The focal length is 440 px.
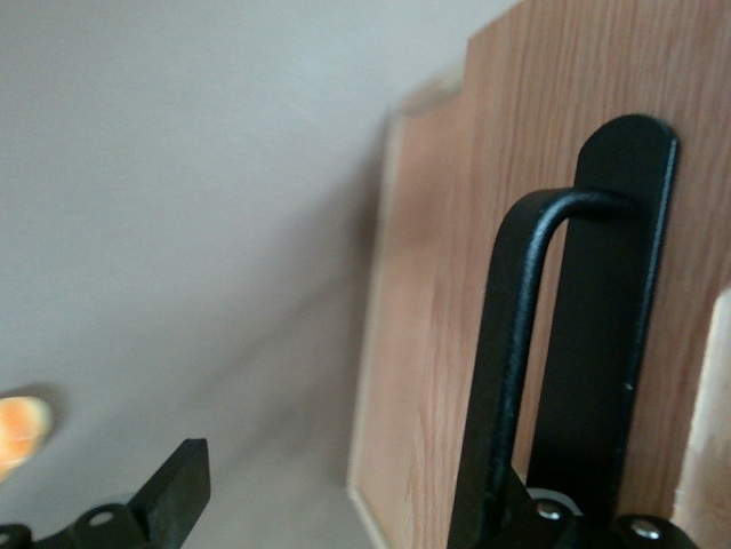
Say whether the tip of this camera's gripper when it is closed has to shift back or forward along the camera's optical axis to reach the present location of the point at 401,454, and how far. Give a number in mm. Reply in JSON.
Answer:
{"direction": "forward", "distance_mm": 124}

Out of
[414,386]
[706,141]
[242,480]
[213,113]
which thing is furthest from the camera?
[242,480]

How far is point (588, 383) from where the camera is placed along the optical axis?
11.7 cm

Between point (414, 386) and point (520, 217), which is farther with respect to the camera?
point (414, 386)

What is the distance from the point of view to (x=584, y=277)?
12.1 centimetres

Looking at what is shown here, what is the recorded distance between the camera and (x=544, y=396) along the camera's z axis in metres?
0.129

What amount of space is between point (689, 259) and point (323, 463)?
0.330 meters

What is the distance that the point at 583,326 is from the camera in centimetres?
12.0

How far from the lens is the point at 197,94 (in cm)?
29.6

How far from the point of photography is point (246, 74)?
11.96 inches

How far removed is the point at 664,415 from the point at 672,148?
0.063 m

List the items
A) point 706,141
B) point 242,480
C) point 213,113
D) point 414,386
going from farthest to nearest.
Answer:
point 242,480
point 213,113
point 414,386
point 706,141

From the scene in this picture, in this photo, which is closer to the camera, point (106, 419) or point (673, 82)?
point (673, 82)

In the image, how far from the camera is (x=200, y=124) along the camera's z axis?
30.0 cm

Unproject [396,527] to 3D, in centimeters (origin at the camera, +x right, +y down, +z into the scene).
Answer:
(1.8, 15.9, 28.3)

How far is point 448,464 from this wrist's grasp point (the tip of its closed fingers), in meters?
0.065

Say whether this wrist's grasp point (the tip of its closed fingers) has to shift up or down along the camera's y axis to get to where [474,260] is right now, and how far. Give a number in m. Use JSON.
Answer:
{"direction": "up", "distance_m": 0.061}

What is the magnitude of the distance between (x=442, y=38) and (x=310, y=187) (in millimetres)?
157

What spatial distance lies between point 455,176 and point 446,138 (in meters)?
0.073

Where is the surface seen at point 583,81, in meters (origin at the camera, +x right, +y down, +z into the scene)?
(0.065, -0.060, 0.133)

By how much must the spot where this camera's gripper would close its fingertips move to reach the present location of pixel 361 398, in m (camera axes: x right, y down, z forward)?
(0.006, 0.045, 0.203)

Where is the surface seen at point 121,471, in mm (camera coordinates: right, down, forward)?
(-178, 138, 318)

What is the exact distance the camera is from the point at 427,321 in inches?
10.47

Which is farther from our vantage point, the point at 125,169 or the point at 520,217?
the point at 125,169

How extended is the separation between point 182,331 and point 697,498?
300 mm

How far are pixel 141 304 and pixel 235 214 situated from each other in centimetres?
9.0

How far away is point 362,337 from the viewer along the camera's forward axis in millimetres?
362
